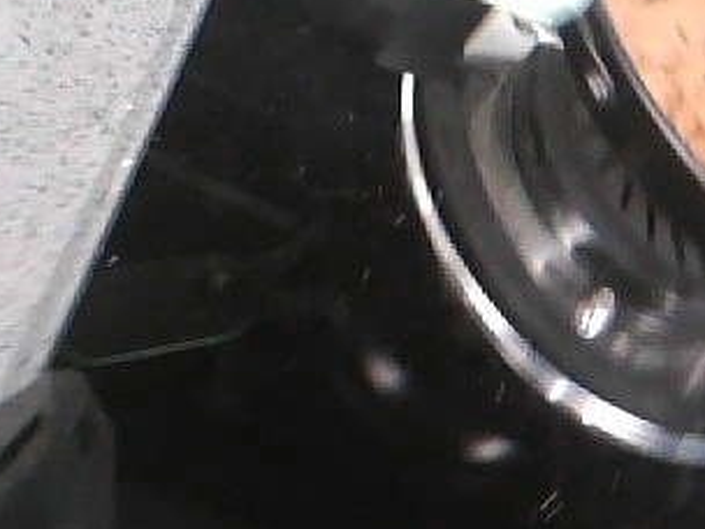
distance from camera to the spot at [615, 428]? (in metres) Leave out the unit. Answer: 0.312
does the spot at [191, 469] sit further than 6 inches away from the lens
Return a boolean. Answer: true
